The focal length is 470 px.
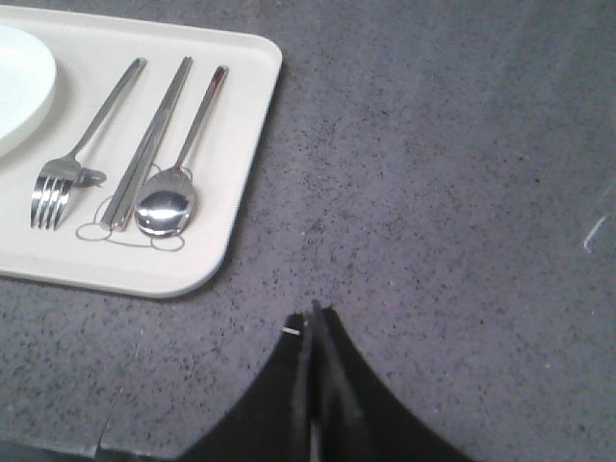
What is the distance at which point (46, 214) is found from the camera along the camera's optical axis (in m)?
0.309

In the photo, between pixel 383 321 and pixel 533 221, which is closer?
pixel 383 321

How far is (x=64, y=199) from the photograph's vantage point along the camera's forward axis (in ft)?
1.032

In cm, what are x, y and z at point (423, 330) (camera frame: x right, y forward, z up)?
(6.7, 26.8, -6.2)

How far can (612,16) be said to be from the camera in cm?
50.6

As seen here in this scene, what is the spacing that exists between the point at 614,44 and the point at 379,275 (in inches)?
14.91

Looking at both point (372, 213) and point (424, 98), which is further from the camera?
point (424, 98)

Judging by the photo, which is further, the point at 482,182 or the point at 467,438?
the point at 482,182

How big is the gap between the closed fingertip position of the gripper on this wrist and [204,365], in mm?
152

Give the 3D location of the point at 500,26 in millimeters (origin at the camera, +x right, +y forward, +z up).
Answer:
(198, 483, 196)

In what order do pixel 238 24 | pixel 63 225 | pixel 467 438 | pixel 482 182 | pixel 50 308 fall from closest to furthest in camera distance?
pixel 467 438 < pixel 50 308 < pixel 63 225 < pixel 482 182 < pixel 238 24

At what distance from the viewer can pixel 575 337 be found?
0.270 metres

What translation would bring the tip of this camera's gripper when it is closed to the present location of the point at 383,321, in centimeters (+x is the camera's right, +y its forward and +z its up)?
(4.2, 15.4, -2.6)

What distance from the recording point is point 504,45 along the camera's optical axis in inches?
18.16

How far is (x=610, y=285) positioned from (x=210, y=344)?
0.796 feet

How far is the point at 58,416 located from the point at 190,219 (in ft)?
0.432

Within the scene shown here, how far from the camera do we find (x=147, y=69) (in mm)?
410

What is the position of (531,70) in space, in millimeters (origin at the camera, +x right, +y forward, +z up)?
(207, 436, 136)

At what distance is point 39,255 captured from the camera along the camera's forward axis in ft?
0.950

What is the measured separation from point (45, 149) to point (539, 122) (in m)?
0.381

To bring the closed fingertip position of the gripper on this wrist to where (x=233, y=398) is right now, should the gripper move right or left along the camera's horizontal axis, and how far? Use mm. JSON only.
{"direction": "left", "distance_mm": 39}

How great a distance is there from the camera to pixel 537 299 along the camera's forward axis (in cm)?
28.4

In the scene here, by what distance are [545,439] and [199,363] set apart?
0.583 ft

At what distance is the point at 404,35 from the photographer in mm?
466

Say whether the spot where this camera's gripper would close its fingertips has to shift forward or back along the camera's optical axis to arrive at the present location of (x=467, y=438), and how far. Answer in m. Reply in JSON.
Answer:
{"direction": "forward", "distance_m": 0.117}

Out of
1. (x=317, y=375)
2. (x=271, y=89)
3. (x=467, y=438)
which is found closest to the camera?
(x=317, y=375)

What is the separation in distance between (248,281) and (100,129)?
0.178 meters
